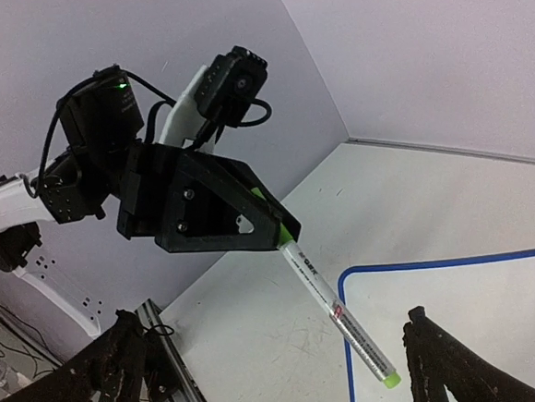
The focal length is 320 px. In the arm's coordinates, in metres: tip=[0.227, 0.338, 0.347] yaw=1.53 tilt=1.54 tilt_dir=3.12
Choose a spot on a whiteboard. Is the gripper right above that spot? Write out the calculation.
Whiteboard: at (505, 304)
Spot straight below the gripper: below the picture
Gap right in the picture ≈ 0.129 m
Gap up in the picture ≈ 0.075 m
Picture right, in the arm's axes = (cos(yaw), sin(yaw)) = (cos(1.53), sin(1.53)) = (0.041, 0.999)
Picture up, in the arm's axes = (-sin(yaw), cos(yaw)) = (-0.999, 0.041)
Move = gap right · picture right + gap up · picture up = 0.129 · (0.041, 0.999) + 0.075 · (-0.999, 0.041) = (-0.070, 0.132) m
Goal = tip + move = (0.227, 0.338) + (-0.070, 0.132) = (0.157, 0.470) m
Length of the move = √((-0.070)² + 0.132²) = 0.149 m
Lined up (within 0.02 m)? 0.149 ≥ 0.02, so no
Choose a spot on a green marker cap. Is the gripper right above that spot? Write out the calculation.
Green marker cap: at (393, 379)
Spot straight below the gripper: below the picture
Gap right in the picture ≈ 0.025 m
Gap up in the picture ≈ 0.010 m
Picture right, in the arm's axes = (cos(yaw), sin(yaw)) = (cos(1.53), sin(1.53)) = (0.041, 0.999)
Picture up, in the arm's axes = (-sin(yaw), cos(yaw)) = (-0.999, 0.041)
Move = gap right · picture right + gap up · picture up = 0.025 · (0.041, 0.999) + 0.010 · (-0.999, 0.041) = (-0.009, 0.025) m
Goal = tip + move = (0.227, 0.338) + (-0.009, 0.025) = (0.218, 0.363) m
Length of the move = √((-0.009)² + 0.025²) = 0.027 m
Lined up (within 0.02 m)? 0.027 ≥ 0.02, so no
